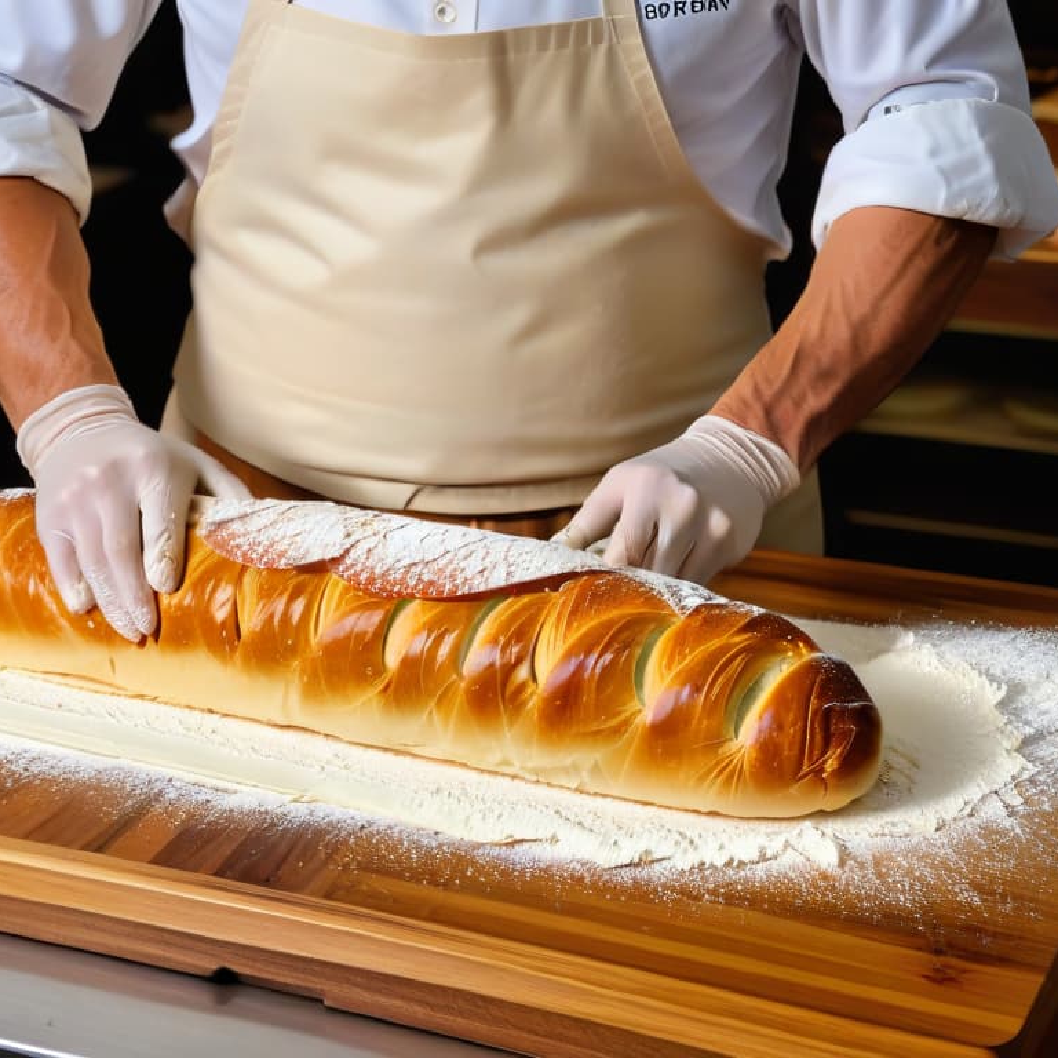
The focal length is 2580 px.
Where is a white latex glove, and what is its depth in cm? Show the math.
Pixel: (113, 502)
Edge pixels: (86, 389), (145, 634)
Size in the image = √((145 − 86)² + (634 − 389)²) = 252 px
Real size ≈ 17.0 cm
Distance = focal length × real size ÷ size in the image = 2580 × 17.0 ÷ 252 = 174.0 cm
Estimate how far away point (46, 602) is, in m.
1.74
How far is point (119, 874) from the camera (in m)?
1.50
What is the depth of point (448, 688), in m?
1.64
